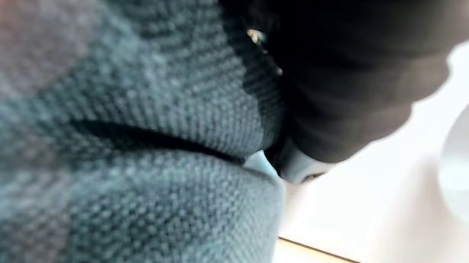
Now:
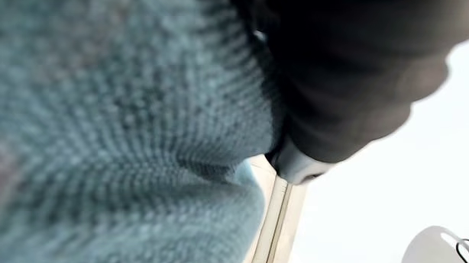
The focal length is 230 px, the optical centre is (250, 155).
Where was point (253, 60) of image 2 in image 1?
moved
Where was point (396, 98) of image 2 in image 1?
on the gripper
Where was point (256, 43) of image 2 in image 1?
moved
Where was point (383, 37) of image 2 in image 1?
on the gripper
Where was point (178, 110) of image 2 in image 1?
moved
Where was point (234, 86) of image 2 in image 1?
moved
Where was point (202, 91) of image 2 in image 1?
moved
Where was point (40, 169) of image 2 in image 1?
out of view
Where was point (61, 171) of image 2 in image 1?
out of view
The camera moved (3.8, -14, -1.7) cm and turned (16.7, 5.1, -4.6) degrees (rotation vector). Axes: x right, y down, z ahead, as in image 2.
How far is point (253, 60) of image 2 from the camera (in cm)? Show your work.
In image 1: it moved, so can't triangulate
Depth by eye: about 6.3 cm
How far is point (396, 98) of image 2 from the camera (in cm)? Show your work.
In image 1: it moves with the camera, so can't triangulate
Depth by eye: about 5.6 cm
